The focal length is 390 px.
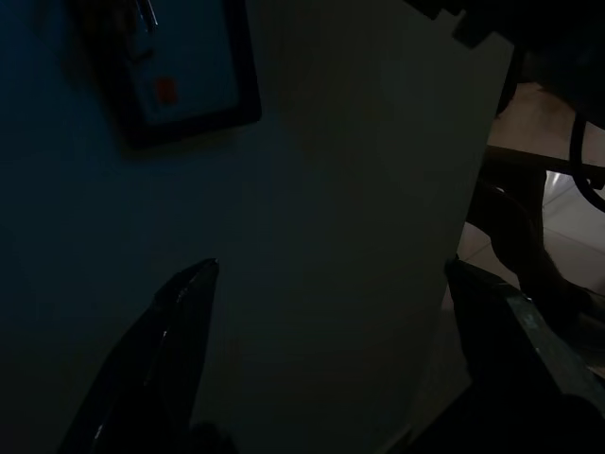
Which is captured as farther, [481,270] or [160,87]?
[160,87]

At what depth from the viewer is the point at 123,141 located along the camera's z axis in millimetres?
227

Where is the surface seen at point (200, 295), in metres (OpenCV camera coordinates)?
(-0.026, 0.017, 0.096)

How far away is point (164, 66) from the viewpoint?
0.682 feet

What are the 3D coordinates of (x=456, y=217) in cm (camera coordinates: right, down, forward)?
(20.2, -1.3, 53.1)

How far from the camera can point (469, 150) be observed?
0.48 meters

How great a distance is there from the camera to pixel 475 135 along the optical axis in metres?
0.47

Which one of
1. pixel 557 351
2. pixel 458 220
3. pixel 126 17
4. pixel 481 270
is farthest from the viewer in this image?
pixel 458 220

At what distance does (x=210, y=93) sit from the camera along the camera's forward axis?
0.755 ft

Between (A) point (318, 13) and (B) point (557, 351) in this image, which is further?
(A) point (318, 13)

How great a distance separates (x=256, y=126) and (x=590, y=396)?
0.24 meters

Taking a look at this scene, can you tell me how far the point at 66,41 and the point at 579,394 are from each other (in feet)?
0.78

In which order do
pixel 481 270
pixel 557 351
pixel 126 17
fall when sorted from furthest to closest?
pixel 126 17, pixel 481 270, pixel 557 351

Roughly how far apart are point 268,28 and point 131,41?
0.09 meters

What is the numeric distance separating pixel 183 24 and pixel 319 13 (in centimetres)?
9.9

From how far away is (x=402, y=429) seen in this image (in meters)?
0.85

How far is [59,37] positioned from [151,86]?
0.149 feet

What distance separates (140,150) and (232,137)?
0.197ft

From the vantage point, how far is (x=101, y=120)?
0.708 ft

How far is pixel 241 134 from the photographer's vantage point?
10.55 inches

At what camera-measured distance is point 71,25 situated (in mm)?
189

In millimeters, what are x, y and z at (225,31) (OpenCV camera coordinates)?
(-46, -109, 217)
